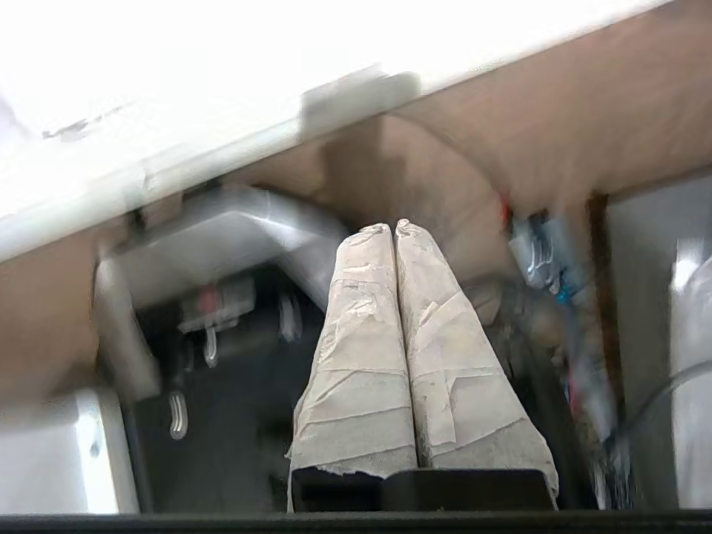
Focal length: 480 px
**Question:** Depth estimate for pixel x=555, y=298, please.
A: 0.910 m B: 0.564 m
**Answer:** A

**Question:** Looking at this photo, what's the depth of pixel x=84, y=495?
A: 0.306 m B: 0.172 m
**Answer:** A

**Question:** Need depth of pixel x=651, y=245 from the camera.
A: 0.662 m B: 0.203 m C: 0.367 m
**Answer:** A

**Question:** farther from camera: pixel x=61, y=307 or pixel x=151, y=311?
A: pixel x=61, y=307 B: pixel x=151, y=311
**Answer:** A

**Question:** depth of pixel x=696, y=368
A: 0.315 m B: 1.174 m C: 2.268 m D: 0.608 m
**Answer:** D

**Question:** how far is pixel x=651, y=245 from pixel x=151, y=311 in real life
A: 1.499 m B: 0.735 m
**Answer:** B

